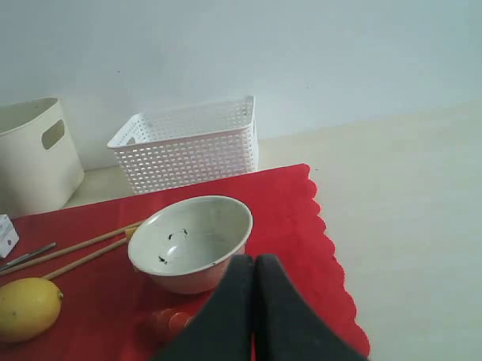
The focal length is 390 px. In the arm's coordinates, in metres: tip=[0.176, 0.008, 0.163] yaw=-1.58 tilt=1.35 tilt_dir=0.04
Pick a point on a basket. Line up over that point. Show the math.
Basket: pixel (185, 146)
Spot straight below the gripper: below the picture
Offset right in the picture ≈ -0.122 m
Offset up in the picture ≈ 0.397 m
Picture right, in the arm's axes = (cos(yaw), sin(yaw)) = (cos(-1.58), sin(-1.58)) = (-0.009, -1.000)
Picture up, in the arm's axes = (-sin(yaw), cos(yaw)) = (1.000, -0.009)
Move = offset right × picture right + offset up × picture up = -0.122 × (-0.009, -1.000) + 0.397 × (1.000, -0.009) = (0.398, 0.118) m
Target = tip + move = (0.176, 0.008) + (0.398, 0.118) = (0.574, 0.126) m
Length of the move = √(0.398² + 0.118²) = 0.415 m
Already lined up (within 0.02 m)? 0.415 ≥ 0.02, so no
